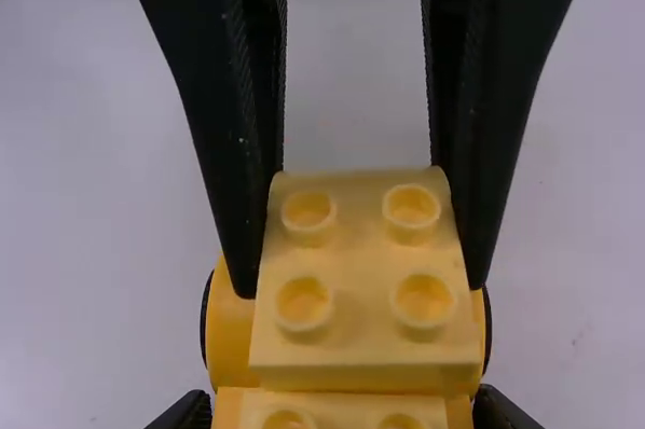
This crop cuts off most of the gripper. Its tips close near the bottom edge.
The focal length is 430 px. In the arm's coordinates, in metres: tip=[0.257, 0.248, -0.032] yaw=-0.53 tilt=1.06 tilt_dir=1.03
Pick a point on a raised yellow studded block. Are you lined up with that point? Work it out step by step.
Raised yellow studded block: pixel (361, 253)
Spot straight below the gripper: (339, 413)
Error right in the image ≈ 0.004 m
Error up in the image ≈ 0.014 m
Image right, in the arm's axes = (cos(yaw), sin(yaw)) = (cos(-0.53), sin(-0.53)) = (0.863, -0.506)
Image up, in the arm's axes = (-sin(yaw), cos(yaw)) = (0.506, 0.863)
Move = error right × image right + error up × image up = 0.004 × (0.863, -0.506) + 0.014 × (0.506, 0.863) = (0.011, 0.010) m
New position = tip + move = (0.257, 0.248) + (0.011, 0.010) = (0.268, 0.258) m
Distance to move = √(0.011² + 0.010²) = 0.015 m
Lined up (within 0.02 m)? 0.015 < 0.02, so yes
